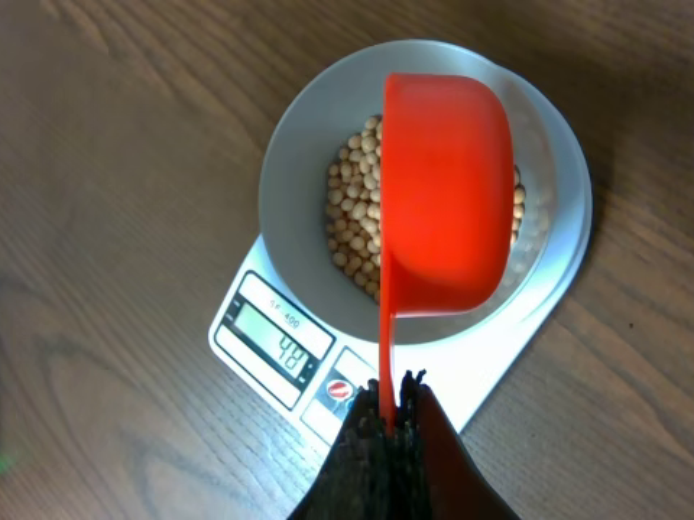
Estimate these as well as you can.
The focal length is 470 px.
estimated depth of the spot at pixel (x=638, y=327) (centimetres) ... 21.9
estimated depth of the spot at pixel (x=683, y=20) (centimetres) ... 21.4
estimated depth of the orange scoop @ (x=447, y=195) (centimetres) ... 9.2
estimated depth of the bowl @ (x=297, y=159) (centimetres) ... 21.4
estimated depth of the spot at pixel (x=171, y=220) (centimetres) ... 32.9
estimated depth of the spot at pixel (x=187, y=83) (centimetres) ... 32.7
